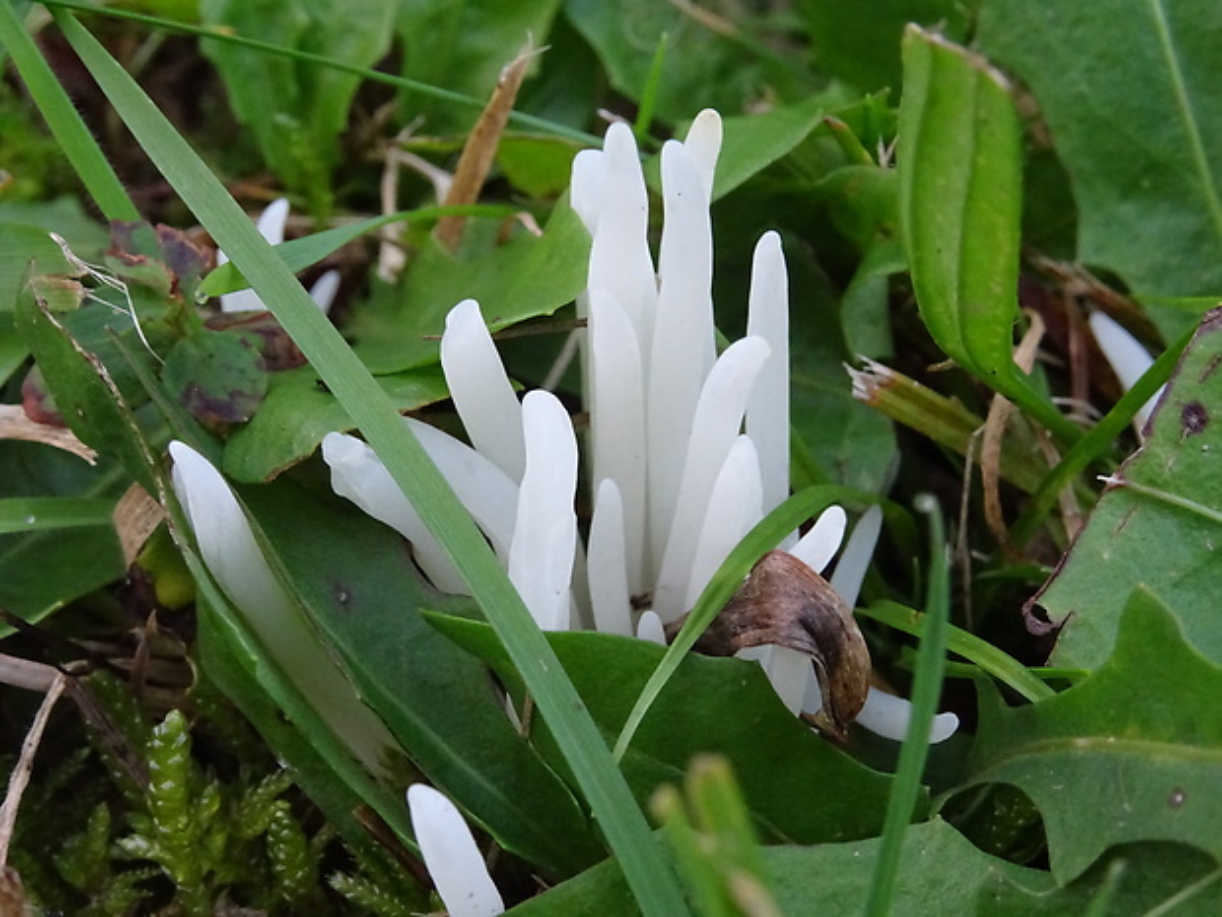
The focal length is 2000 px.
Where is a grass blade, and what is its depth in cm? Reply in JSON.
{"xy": [726, 592], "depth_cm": 15.3}
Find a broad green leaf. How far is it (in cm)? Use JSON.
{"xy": [708, 722], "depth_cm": 15.7}
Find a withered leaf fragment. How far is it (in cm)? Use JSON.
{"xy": [799, 628], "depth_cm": 15.4}
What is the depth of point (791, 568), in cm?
15.6
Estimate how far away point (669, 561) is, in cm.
16.5
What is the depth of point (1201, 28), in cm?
19.6
